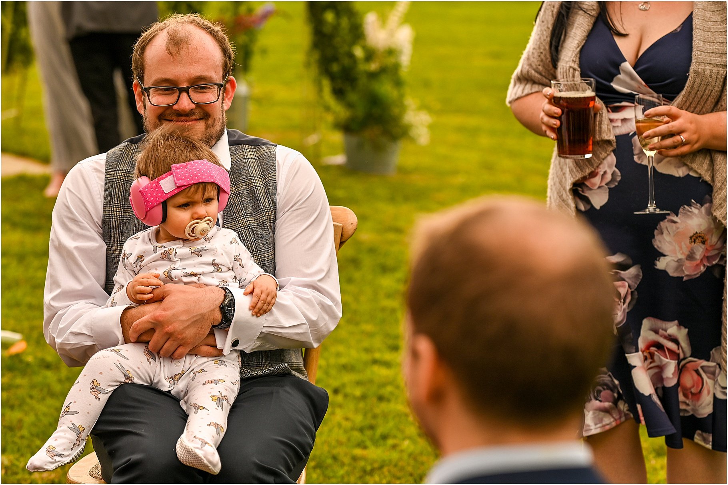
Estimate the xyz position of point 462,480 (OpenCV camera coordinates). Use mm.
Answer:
(143, 347, 2301)

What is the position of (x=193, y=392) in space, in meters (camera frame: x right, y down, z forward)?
(-0.46, 0.40, 4.22)

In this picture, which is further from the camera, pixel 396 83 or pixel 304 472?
pixel 396 83

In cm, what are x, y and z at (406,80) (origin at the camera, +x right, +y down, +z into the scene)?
(44, -170, 1656)

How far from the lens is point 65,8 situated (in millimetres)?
10844

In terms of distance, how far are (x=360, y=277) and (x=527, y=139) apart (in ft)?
31.6

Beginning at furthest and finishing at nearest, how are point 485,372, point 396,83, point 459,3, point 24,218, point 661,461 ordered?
point 459,3
point 396,83
point 24,218
point 661,461
point 485,372

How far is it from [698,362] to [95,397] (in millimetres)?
2008

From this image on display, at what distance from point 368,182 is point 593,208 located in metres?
10.4

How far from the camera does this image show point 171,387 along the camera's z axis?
4340 millimetres

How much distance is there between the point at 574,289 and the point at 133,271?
256 centimetres

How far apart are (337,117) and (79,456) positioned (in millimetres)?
12316

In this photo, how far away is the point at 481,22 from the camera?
39750 mm

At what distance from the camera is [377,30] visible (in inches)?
633

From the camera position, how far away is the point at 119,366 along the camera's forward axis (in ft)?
13.9

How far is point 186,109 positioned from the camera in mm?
4871

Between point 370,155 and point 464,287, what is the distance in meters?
14.1

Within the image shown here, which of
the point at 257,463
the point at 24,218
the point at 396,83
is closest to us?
the point at 257,463

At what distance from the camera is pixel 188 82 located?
192 inches

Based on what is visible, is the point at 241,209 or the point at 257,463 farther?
the point at 241,209

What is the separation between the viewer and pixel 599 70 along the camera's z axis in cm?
508

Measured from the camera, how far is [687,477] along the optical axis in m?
5.25

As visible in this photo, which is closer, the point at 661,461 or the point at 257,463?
the point at 257,463
